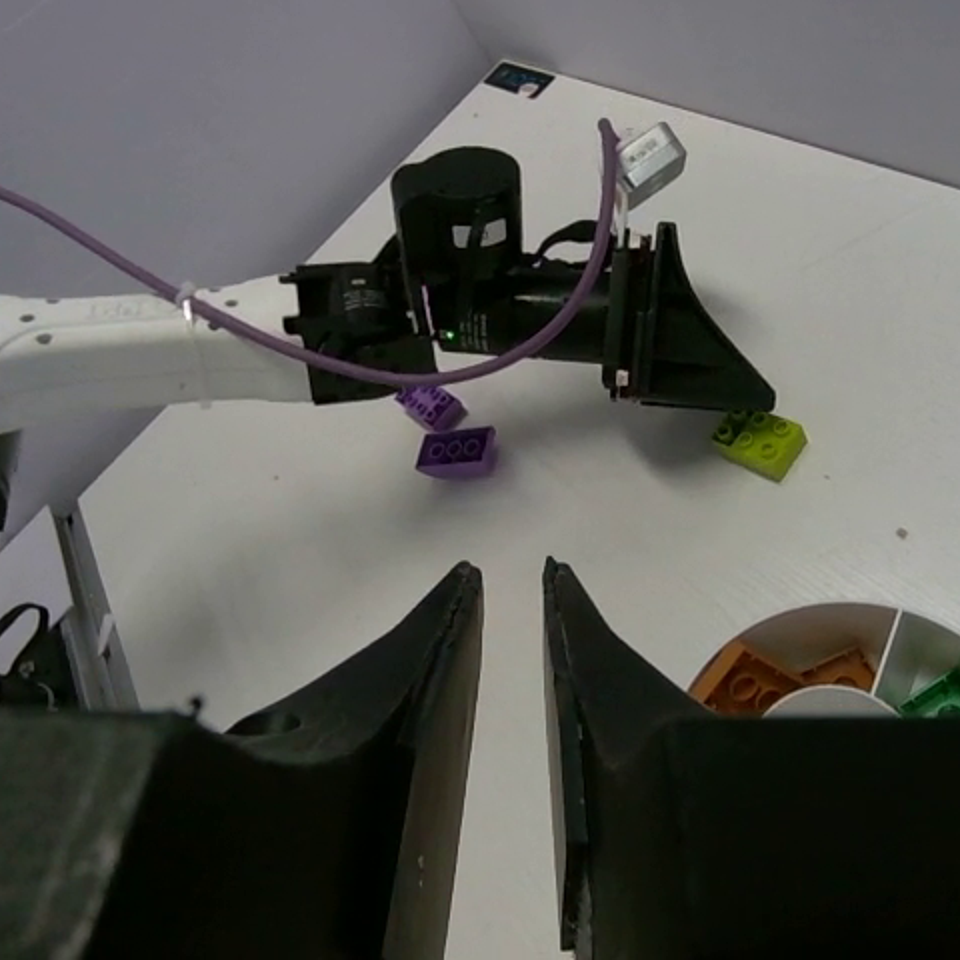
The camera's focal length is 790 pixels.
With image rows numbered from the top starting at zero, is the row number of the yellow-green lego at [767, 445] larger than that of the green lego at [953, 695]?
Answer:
no
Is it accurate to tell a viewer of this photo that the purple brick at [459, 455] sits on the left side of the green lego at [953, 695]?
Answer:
yes
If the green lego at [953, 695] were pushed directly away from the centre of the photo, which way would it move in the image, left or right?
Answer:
right
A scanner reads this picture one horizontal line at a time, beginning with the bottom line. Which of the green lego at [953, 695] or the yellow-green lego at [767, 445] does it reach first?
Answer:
the green lego
